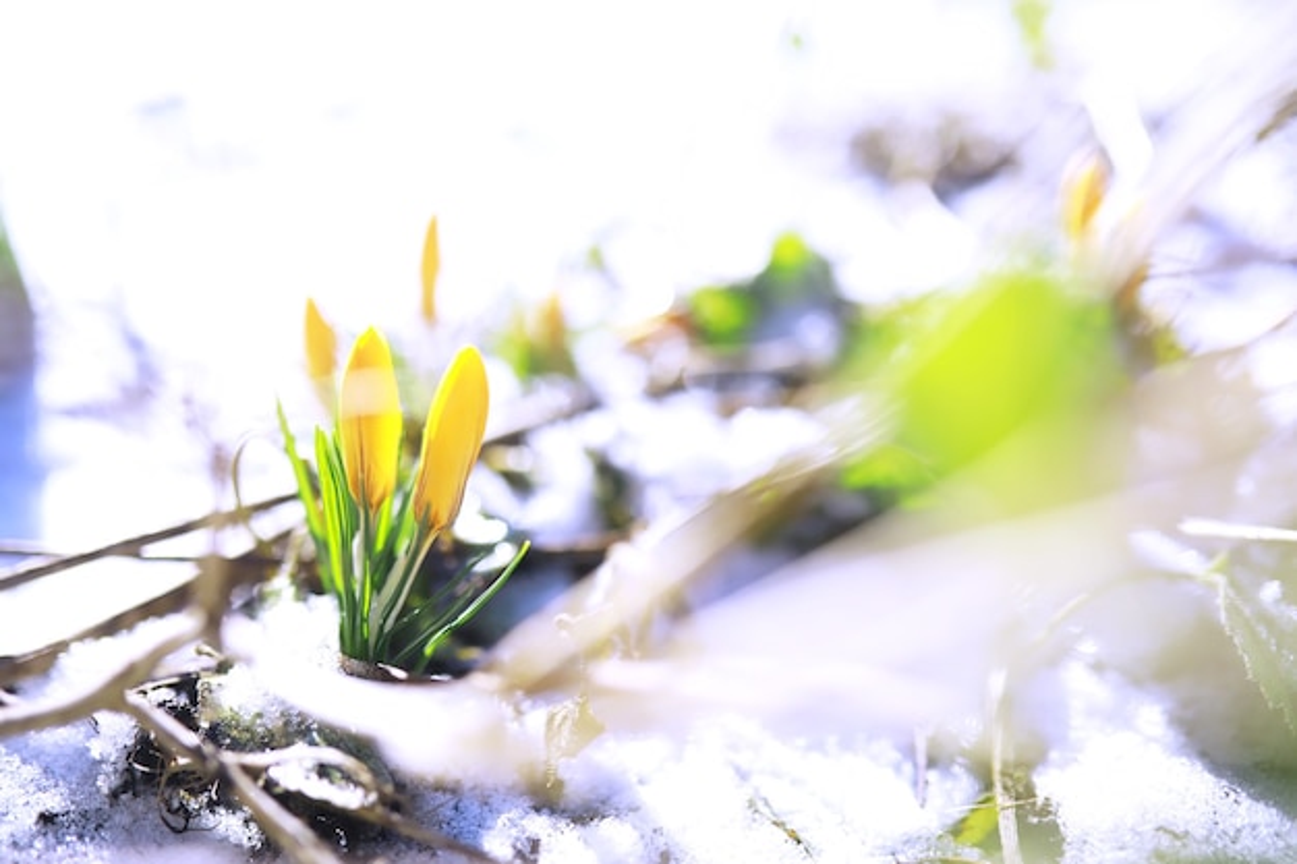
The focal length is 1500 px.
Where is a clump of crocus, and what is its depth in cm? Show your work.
Location: (392, 506)
Endpoints: (384, 340), (392, 664)
Size in the image = sqrt((392 - 384)^2 + (664 - 340)^2) = 324 px
Physical size: about 6.5 cm
Depth = focal length * physical size / size in the image = 1500 * 6.5 / 324 = 30.1 cm
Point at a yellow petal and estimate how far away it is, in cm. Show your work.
Location: (452, 440)
Endpoints: (431, 529), (473, 349)
Size in the image = sqrt((473 - 431)^2 + (529 - 349)^2) = 185 px
Physical size: about 3.6 cm
Depth = focal length * physical size / size in the image = 1500 * 3.6 / 185 = 29.2 cm
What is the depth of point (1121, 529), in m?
0.366
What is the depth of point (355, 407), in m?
0.286
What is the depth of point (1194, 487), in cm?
37.0
